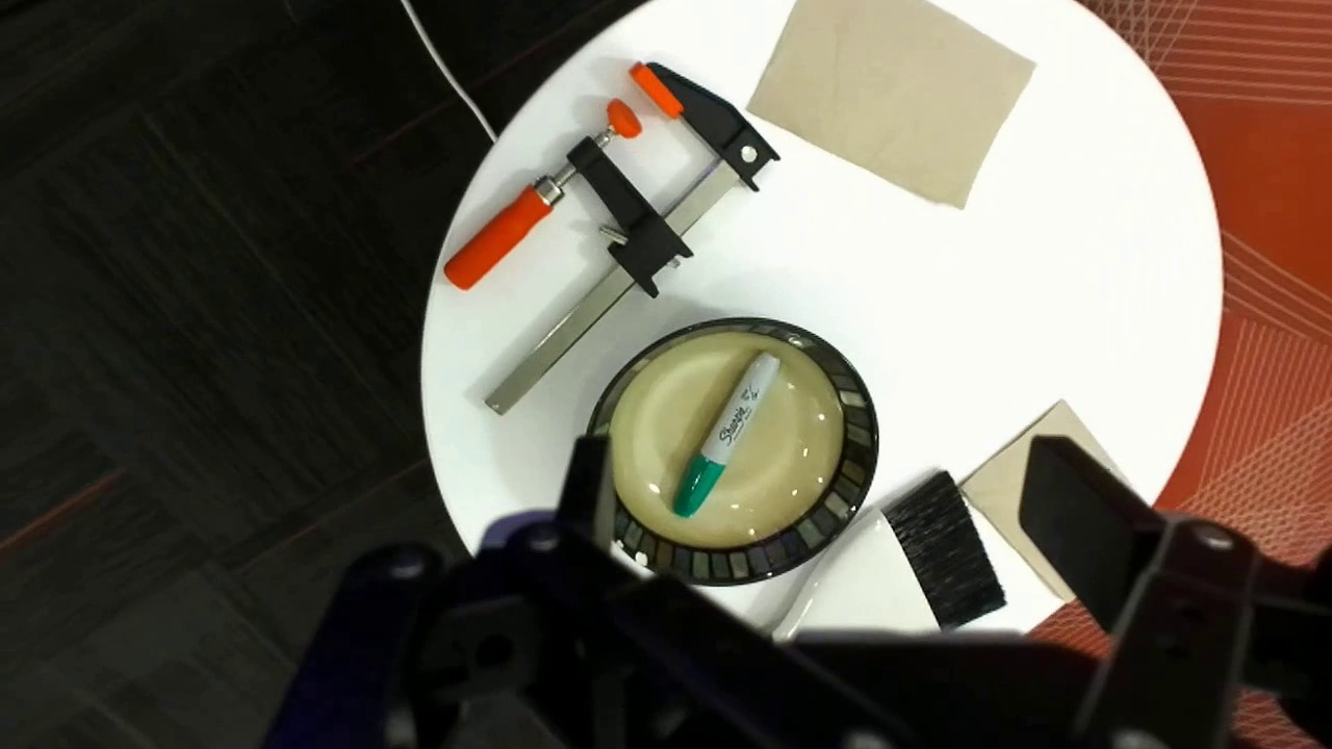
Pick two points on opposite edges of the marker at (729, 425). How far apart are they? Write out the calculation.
True size ≈ 13.0 cm
Edges: (680, 514), (769, 353)
Apparent size = √((769 - 680)² + (514 - 353)²) = 184 px
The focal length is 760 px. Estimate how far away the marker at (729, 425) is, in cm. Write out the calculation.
Distance from the camera = focal length · true size / apparent size = 760 · 13.0 / 184 = 53.7 cm
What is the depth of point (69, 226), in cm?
111.0
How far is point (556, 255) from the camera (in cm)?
50.2
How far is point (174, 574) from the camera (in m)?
1.332
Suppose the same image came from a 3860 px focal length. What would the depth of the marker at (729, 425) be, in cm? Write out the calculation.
Distance from the camera = focal length · true size / apparent size = 3860 · 13.0 / 184 = 272.7 cm
